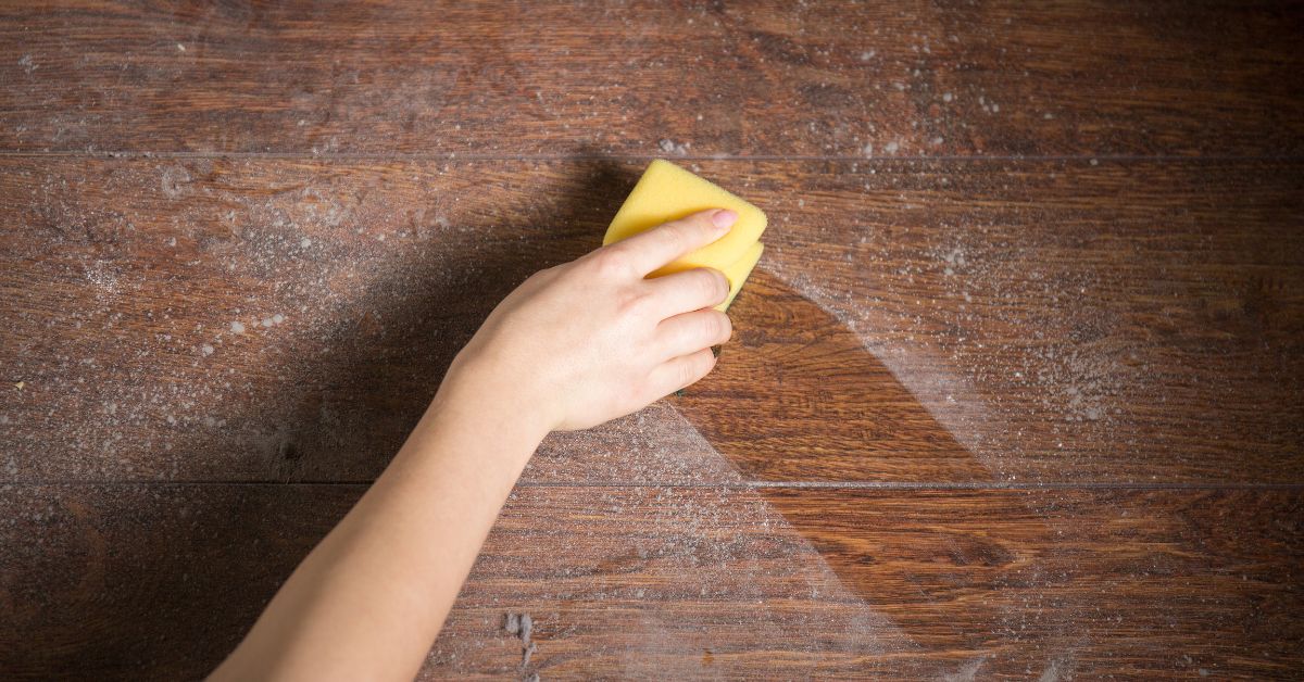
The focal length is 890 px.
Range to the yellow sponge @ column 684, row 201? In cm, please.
Roughly 46.4 centimetres

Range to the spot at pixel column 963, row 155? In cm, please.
Roughly 52.2 centimetres

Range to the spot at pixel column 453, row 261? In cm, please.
Roughly 50.5 centimetres

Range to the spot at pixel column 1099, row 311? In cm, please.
Roughly 50.5 centimetres

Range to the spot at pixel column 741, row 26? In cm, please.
Roughly 53.6 centimetres

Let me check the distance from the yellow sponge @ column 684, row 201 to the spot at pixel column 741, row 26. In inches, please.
Roughly 5.6 inches

